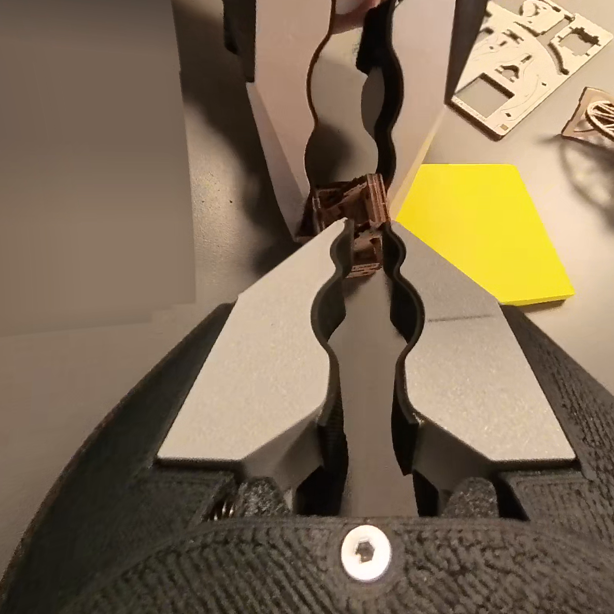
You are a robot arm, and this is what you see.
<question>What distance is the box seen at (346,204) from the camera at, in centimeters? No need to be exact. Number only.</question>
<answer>17</answer>
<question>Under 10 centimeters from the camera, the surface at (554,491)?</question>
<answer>Yes.</answer>
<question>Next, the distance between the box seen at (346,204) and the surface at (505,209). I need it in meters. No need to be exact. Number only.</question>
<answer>0.09</answer>
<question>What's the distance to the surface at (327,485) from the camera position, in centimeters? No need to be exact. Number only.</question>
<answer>15</answer>
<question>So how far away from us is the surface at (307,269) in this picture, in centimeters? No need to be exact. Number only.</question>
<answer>11</answer>
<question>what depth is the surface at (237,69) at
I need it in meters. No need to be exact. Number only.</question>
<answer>0.22</answer>
